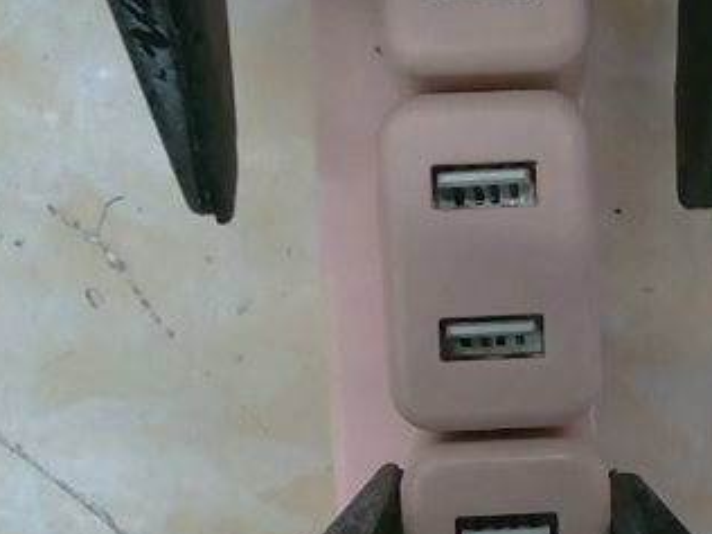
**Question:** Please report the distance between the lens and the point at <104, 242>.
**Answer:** ~19.3 cm

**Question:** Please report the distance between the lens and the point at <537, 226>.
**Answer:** ~11.4 cm

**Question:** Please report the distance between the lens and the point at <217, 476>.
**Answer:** ~19.2 cm

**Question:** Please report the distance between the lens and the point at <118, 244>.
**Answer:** ~19.3 cm

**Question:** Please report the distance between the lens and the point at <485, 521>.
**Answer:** ~11.6 cm

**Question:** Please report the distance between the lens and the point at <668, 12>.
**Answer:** ~19.0 cm

